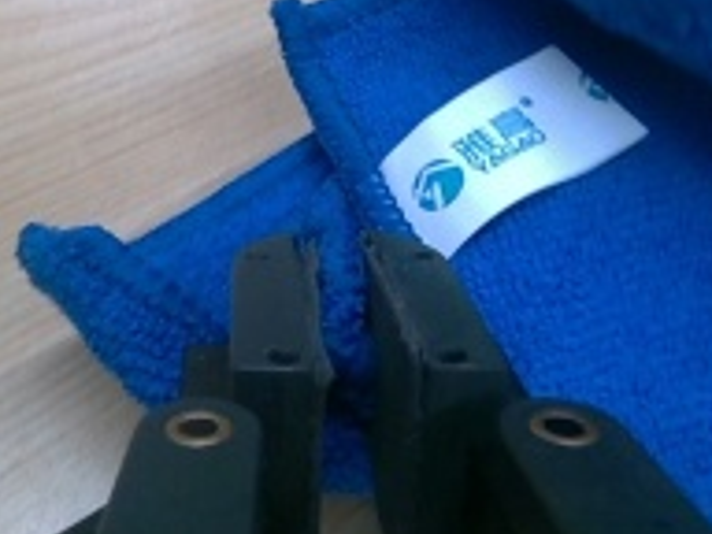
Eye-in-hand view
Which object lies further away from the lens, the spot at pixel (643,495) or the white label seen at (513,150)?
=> The farther one is the white label seen at (513,150).
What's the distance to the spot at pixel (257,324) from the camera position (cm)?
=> 8.3cm from the camera.
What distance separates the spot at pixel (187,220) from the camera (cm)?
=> Estimated at 13.4cm.
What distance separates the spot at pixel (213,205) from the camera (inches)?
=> The depth is 5.4in.
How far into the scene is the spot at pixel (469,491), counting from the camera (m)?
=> It's roughly 0.079m from the lens.
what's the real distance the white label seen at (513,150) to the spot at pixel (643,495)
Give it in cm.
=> Somewhere around 8.7cm.
